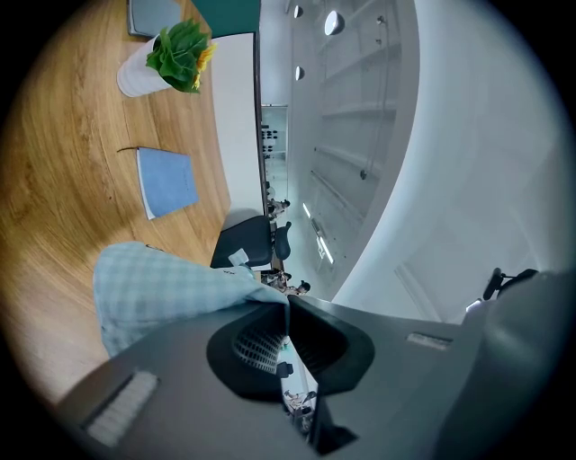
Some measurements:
Query: What is the depth value of the spot at pixel 405,285 in m? Roughly is fine. Answer in JSON.
Result: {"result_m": 2.0}
Query: How far does the spot at pixel 386,192 lie from the point of view of this shot in m? Roughly is fine. Answer in JSON.
Result: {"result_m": 1.2}
Query: Find out if the spot at pixel 371,159 is farther than 1.8 m from the camera
Answer in JSON.
Result: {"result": true}
